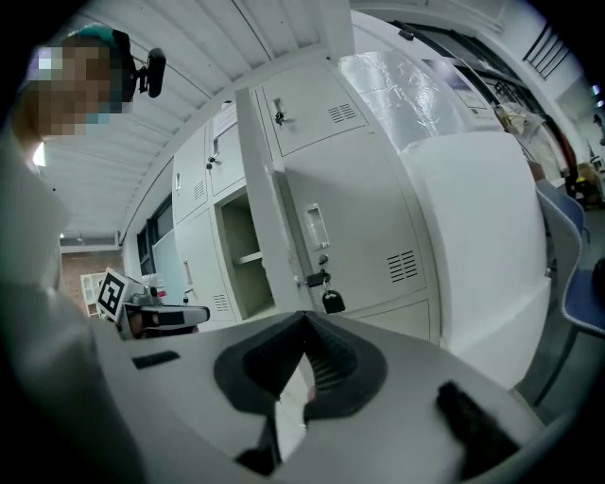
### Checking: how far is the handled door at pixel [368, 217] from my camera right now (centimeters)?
30.8 centimeters

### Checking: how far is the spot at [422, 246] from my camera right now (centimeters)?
27.3 centimeters

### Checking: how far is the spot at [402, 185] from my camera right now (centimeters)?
28.7 centimeters

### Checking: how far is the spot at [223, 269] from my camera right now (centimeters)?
44.6 centimeters

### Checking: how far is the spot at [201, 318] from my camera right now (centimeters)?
17.8 centimeters

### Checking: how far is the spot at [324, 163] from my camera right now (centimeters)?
33.7 centimeters

